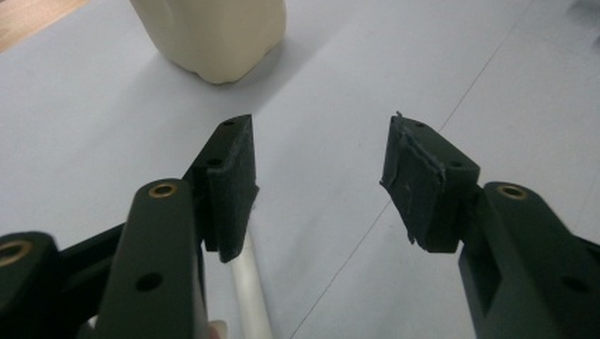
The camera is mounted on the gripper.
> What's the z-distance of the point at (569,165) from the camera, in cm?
19.4 centimetres
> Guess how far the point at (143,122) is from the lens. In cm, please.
20.8 centimetres
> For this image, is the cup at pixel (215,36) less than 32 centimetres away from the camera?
yes
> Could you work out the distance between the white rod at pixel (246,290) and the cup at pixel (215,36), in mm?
143 millimetres
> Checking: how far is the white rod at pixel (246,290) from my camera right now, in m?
0.157 metres
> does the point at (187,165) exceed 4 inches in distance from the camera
yes
